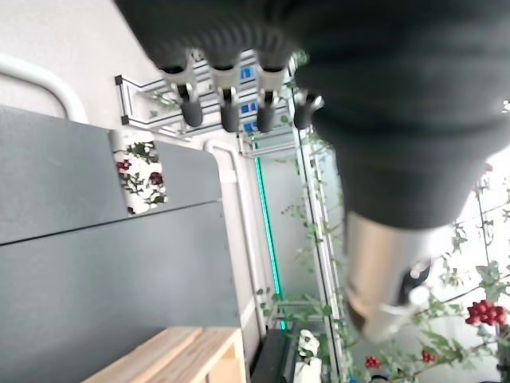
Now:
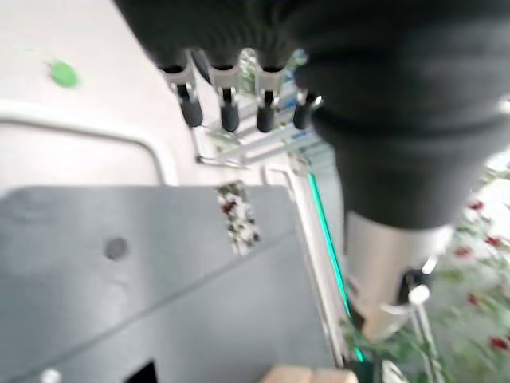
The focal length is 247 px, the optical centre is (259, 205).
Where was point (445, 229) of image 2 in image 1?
on the gripper
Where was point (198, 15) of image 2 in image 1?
on the gripper
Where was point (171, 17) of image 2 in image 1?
on the gripper
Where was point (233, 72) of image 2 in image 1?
on the gripper
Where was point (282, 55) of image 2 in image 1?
on the gripper
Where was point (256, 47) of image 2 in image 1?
on the gripper
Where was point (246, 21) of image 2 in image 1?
on the gripper
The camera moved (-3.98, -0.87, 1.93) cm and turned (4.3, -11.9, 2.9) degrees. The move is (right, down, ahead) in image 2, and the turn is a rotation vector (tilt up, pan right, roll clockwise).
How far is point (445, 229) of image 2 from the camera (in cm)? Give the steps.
In image 1: it moves with the camera, so can't triangulate
Estimated depth: about 7.3 cm
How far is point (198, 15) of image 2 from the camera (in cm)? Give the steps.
In image 1: it moves with the camera, so can't triangulate
Estimated depth: about 7.3 cm
